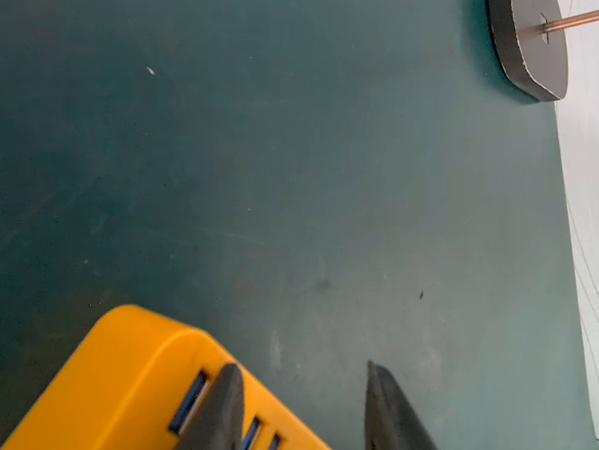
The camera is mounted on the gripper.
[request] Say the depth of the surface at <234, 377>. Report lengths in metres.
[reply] 0.092 m
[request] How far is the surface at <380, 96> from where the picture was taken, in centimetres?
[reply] 19.3 cm
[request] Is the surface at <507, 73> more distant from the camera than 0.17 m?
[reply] yes
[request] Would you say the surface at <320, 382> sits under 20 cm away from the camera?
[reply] yes
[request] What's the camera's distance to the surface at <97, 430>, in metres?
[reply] 0.073 m
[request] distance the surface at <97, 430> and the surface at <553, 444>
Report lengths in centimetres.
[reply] 47.7 cm
